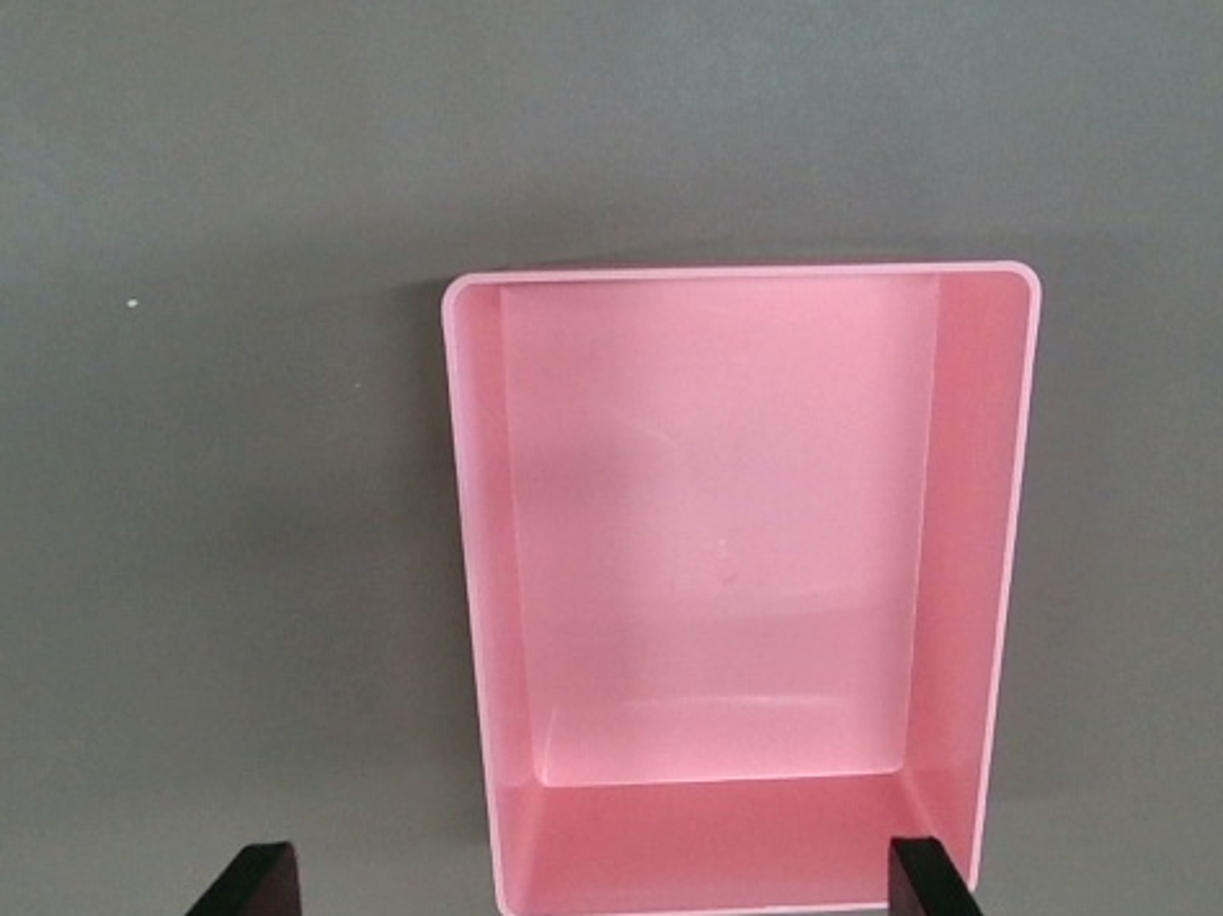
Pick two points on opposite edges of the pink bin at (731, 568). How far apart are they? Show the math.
True size: about 32.1 cm
Edge pixels: (739, 270), (753, 912)
Size in pixels = sqrt((753 - 739)^2 + (912 - 270)^2) = 642 px
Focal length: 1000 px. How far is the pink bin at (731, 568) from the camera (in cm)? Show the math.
Depth = focal length * true size / size in pixels = 1000 * 32.1 / 642 = 50.0 cm
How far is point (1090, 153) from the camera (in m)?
0.475
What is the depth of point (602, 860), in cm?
53.0
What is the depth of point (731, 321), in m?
0.496
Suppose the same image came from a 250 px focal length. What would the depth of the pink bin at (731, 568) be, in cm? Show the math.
Depth = focal length * true size / size in pixels = 250 * 32.1 / 642 = 12.5 cm
